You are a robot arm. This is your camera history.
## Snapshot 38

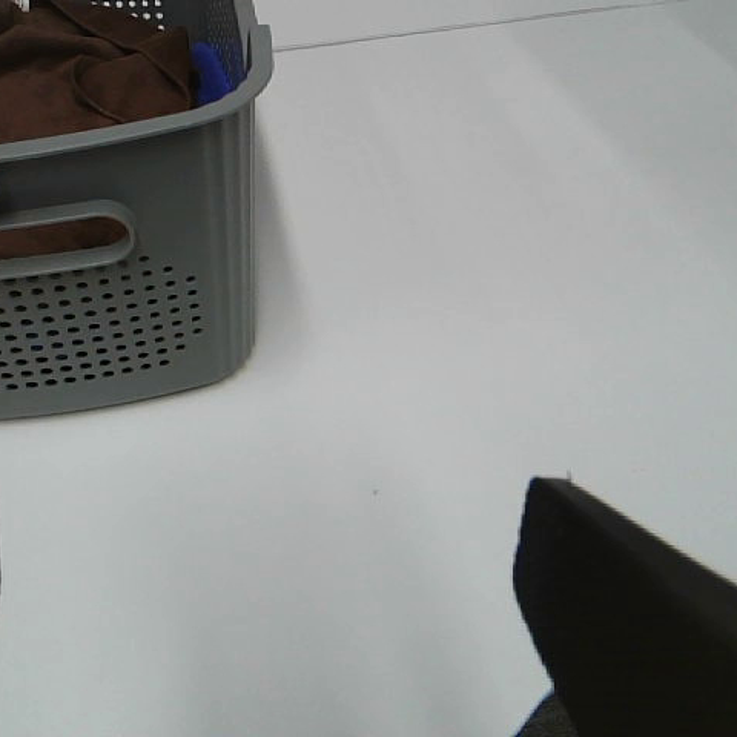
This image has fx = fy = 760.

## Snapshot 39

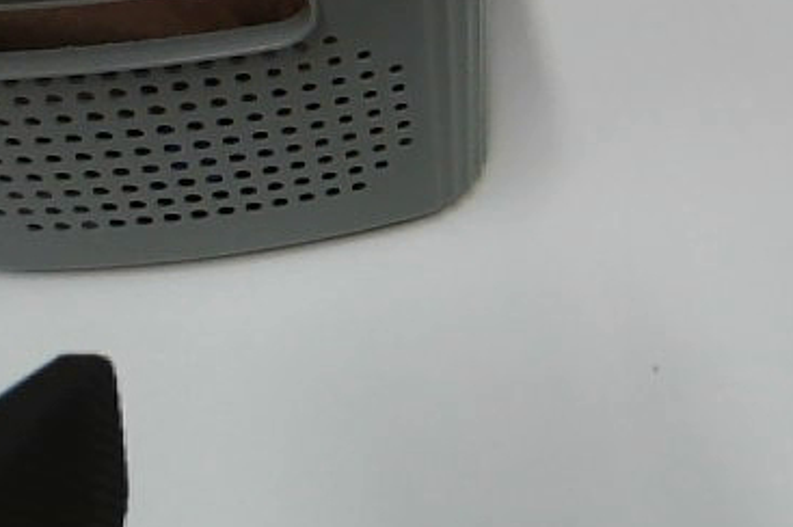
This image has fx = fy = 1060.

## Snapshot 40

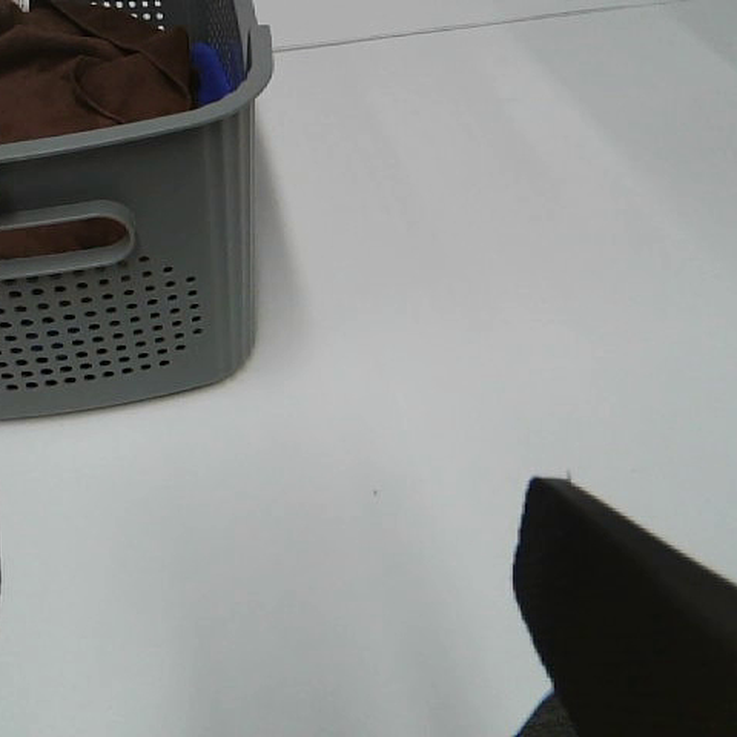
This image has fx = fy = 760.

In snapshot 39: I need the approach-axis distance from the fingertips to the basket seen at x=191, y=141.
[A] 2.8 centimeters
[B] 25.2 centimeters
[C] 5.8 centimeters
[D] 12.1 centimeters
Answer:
[B] 25.2 centimeters
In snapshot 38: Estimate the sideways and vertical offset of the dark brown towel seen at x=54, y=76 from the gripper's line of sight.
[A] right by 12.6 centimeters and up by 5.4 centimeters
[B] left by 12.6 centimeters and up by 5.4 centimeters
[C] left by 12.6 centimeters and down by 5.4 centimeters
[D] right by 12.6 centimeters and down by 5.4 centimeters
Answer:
[B] left by 12.6 centimeters and up by 5.4 centimeters
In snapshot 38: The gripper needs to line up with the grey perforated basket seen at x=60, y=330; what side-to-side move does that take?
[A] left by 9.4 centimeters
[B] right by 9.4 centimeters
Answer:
[A] left by 9.4 centimeters
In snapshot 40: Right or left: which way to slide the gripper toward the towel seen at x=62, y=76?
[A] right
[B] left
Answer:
[B] left
